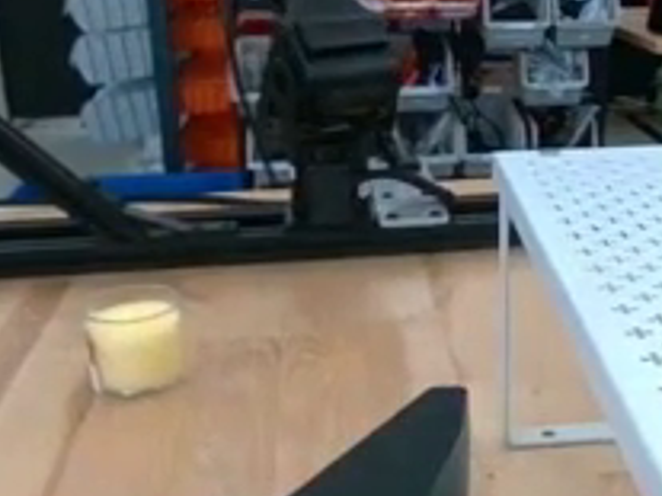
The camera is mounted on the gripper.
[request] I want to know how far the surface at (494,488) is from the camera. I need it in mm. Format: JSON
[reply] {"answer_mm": 445}
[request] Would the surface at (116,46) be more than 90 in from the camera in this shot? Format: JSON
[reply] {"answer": true}
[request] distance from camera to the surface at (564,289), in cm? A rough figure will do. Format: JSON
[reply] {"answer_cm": 29}
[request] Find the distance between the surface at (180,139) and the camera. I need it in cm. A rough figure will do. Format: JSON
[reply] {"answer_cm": 308}
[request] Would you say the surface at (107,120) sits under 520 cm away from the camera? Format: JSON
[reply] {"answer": true}
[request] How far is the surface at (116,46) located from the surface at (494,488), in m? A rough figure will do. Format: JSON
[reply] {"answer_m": 2.81}
